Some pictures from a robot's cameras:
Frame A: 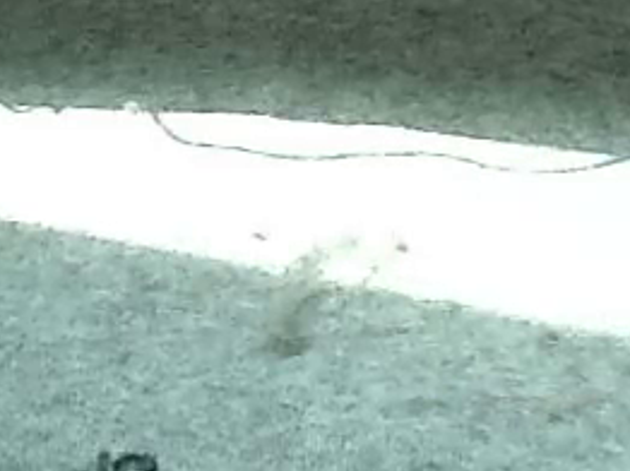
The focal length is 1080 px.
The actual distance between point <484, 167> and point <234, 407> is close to 12.7 centimetres.
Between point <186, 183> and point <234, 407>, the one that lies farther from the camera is point <186, 183>.
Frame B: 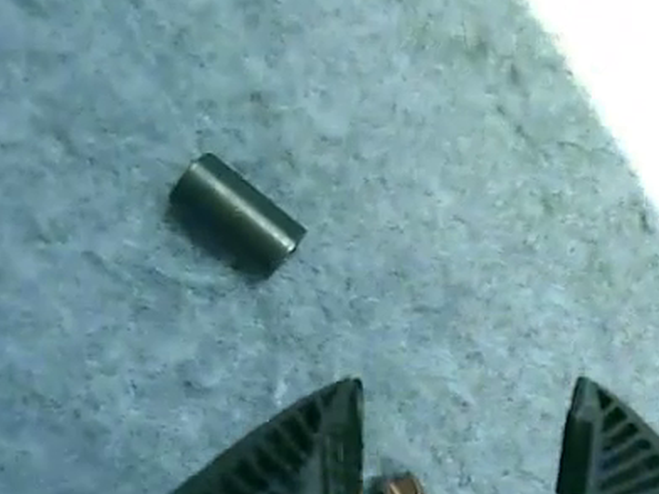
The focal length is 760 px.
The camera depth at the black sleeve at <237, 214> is 20.8 centimetres.
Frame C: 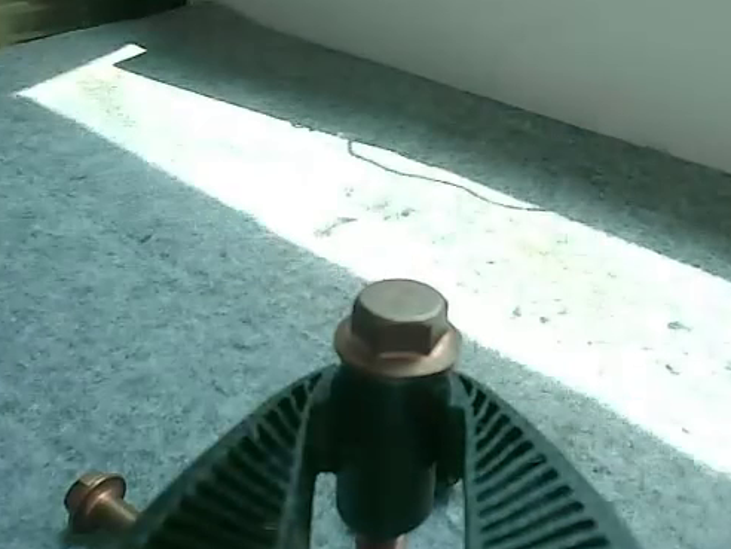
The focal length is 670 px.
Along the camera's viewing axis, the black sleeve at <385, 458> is 11.4 centimetres out.
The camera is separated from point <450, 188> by 41.9 centimetres.
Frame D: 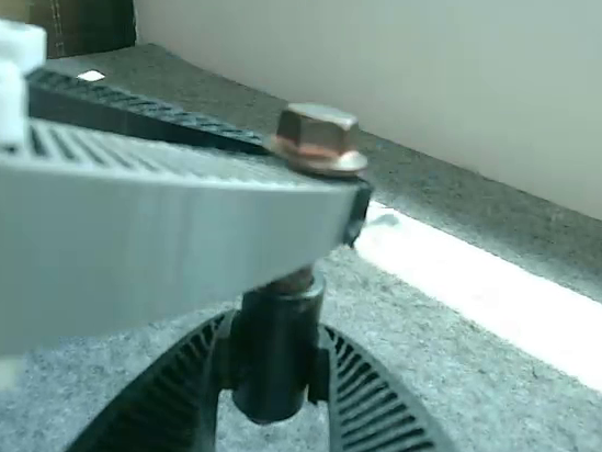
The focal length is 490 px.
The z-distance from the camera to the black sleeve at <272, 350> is 10.7 centimetres.
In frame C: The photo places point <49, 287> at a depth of 34.3 centimetres.
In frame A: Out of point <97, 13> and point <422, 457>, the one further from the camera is point <97, 13>.
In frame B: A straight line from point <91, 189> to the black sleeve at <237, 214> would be 4.4 centimetres long.
